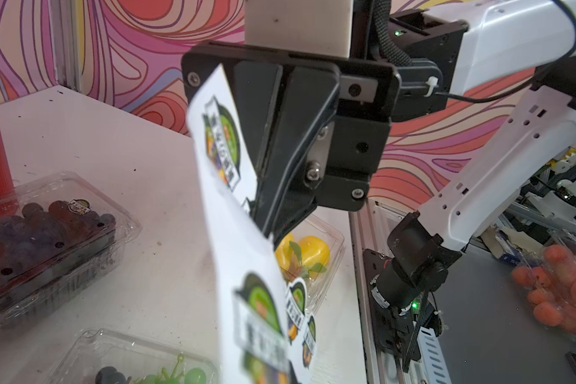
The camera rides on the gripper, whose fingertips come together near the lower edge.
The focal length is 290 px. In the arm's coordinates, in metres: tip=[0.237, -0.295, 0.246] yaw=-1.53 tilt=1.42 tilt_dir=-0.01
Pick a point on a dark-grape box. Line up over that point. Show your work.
Dark-grape box: at (11, 250)
Spot straight below the gripper: below the picture
Gap right in the picture ≈ -0.208 m
Gap up in the picture ≈ 0.155 m
Picture right, in the arm's axes = (cos(yaw), sin(yaw)) = (cos(-1.53), sin(-1.53)) = (0.041, -0.999)
Picture up, in the arm's axes = (-sin(yaw), cos(yaw)) = (0.999, 0.041)
Move = gap right × picture right + gap up × picture up = -0.208 × (0.041, -0.999) + 0.155 × (0.999, 0.041) = (0.146, 0.214) m
New position = tip + move = (0.237, -0.295) + (0.146, 0.214) = (0.383, -0.081) m
Distance to move = √(0.146² + 0.214²) = 0.259 m
Lined up already (within 0.02 m)? 0.259 ≥ 0.02, so no
